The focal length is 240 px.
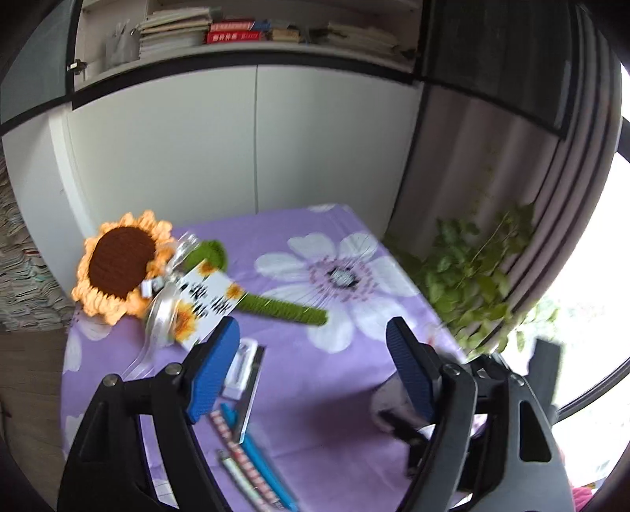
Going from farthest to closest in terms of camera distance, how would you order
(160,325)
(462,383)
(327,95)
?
1. (327,95)
2. (160,325)
3. (462,383)

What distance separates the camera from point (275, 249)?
419 mm

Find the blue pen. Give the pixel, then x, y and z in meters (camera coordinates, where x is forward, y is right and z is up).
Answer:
(259, 461), at (0.174, -0.057, -0.205)

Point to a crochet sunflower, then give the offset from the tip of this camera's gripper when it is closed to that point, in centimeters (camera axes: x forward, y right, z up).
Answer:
[117,268], offset (12.7, -28.2, 1.9)

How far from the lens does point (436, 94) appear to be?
632 mm

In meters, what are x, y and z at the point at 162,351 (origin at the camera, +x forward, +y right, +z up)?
(0.252, -0.200, -0.122)

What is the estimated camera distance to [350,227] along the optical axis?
491 millimetres

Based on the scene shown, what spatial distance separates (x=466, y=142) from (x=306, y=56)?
0.540 metres

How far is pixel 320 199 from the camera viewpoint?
0.794 m

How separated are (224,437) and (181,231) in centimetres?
38.4

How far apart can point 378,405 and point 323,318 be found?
13.4cm

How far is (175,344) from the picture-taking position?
10.28 inches

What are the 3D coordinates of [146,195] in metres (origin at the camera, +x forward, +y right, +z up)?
(0.533, -0.471, 0.172)

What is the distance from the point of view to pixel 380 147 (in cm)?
73.7

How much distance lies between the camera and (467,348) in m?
0.512

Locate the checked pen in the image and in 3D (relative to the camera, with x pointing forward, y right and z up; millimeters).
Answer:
(240, 457), at (172, -76, -200)

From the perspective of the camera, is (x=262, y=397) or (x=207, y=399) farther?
(x=262, y=397)

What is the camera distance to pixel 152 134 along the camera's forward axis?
0.439 m

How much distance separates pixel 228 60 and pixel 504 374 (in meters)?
0.754

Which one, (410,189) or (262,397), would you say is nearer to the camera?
(262,397)
